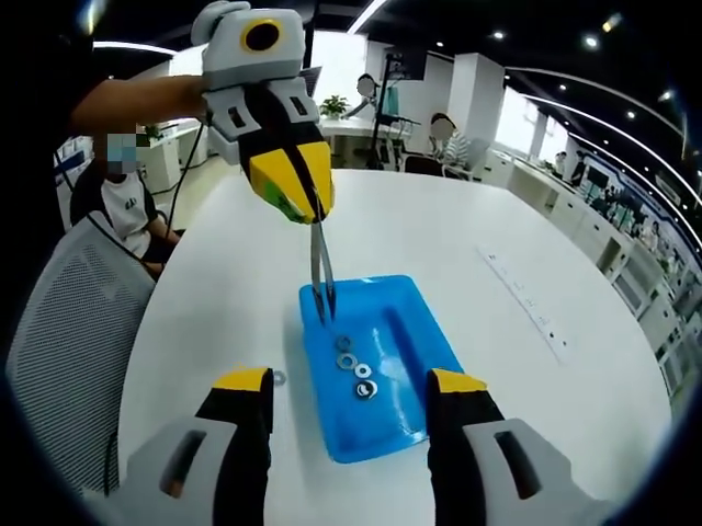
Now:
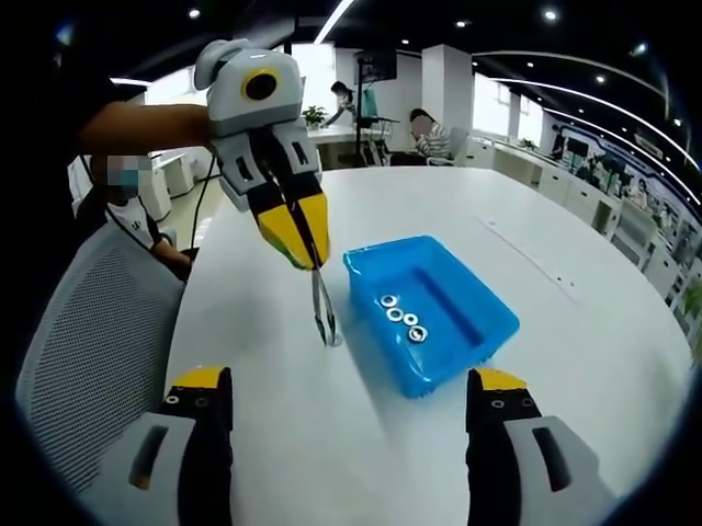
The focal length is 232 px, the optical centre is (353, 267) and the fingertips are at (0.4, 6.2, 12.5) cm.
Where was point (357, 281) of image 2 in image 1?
[309, 321]
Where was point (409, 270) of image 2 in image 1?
[378, 310]
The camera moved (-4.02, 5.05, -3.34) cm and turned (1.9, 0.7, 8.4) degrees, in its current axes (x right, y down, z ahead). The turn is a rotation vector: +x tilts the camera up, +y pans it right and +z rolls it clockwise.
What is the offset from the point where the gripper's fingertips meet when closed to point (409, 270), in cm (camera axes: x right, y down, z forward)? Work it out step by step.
In image 1: (378, 310)
Lens distortion: small
Without the rotation = (378, 310) rotated by (-1.9, -0.7, -8.4) degrees = (382, 314)
Shift in y = 314 - 270 = 44 px
Pixels from centre = 314 - 267 = 47 px
Depth = (focal length · move down - pixels from centre · move ahead) / shift = (232 · 5.05 - 47 · (-3.34)) / 44 = (1171.6 - (-156.98)) / 44 = 1328.58 / 44 = 30.2 cm
Right of the camera ≈ 7.5 cm
Down from the camera ≈ 0.4 cm
From the fingertips = (right, down, depth) - fingertips = (7.5, 0.4, 30.2) - (0.4, 6.2, 12.5) = (7.1, -5.8, 17.7) cm
Is that point where the fingertips would close? no
